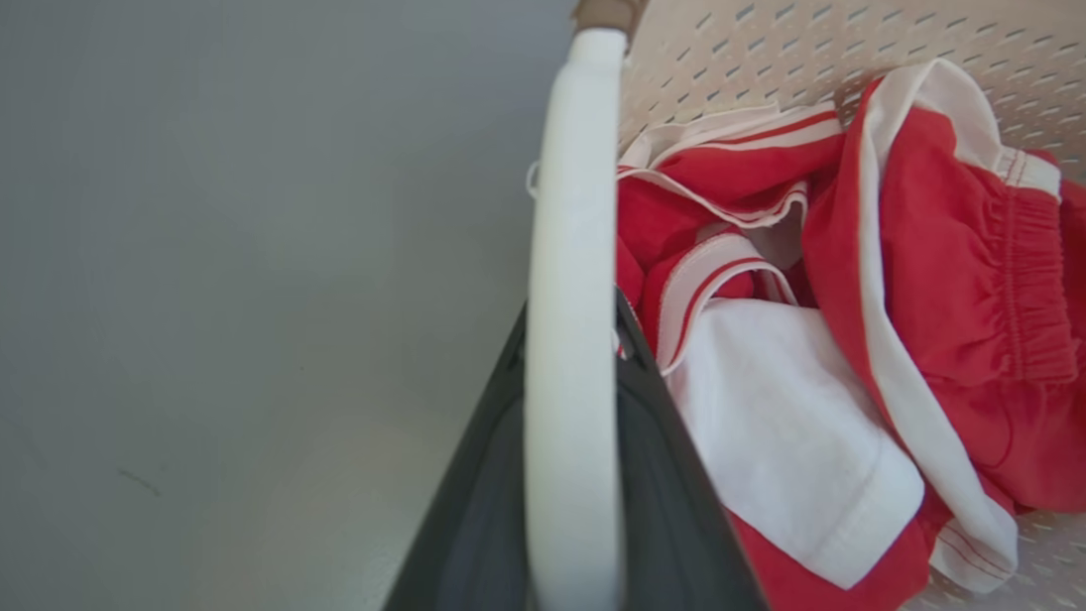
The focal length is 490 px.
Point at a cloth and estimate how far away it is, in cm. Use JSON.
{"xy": [809, 467], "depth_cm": 14.7}
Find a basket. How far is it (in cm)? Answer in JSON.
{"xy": [779, 16], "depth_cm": 13.7}
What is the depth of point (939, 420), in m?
0.14
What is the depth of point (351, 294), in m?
0.20
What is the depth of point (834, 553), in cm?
14.8
